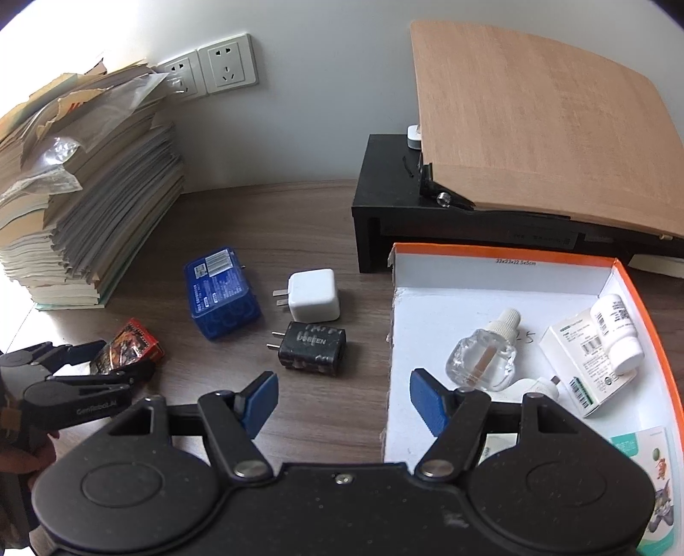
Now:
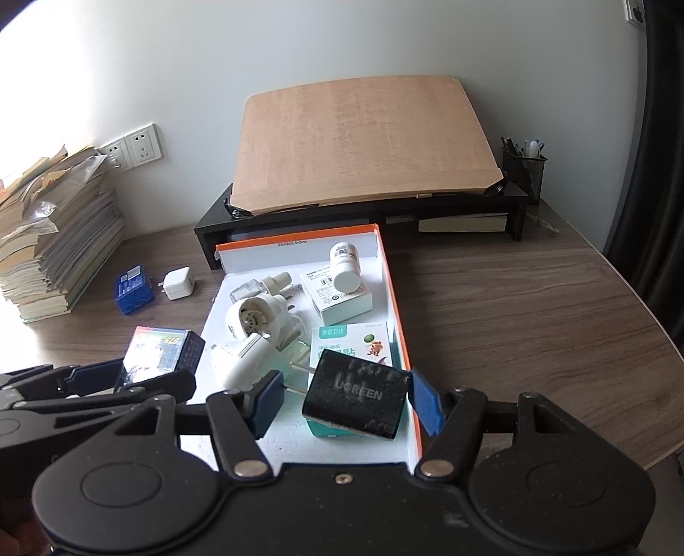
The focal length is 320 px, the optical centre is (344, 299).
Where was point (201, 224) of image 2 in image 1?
[364, 202]
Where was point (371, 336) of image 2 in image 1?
[657, 451]
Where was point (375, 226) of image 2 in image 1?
[616, 262]
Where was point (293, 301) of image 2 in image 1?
[531, 364]
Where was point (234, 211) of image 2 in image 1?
[442, 194]
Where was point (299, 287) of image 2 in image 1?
[529, 337]
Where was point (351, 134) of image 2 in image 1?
[579, 118]
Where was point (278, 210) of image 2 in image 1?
[513, 210]
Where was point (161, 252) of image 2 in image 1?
[250, 223]
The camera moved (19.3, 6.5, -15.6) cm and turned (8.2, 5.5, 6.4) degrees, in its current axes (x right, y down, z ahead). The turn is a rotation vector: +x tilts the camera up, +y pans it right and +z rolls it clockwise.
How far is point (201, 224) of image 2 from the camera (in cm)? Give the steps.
Same point in image 1: (364, 202)
Lens distortion: too large to triangulate
Estimated depth ≈ 42.5 cm
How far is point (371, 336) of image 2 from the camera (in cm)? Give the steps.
Same point in image 1: (657, 451)
Lens distortion: too large to triangulate
Estimated depth ≈ 27.9 cm
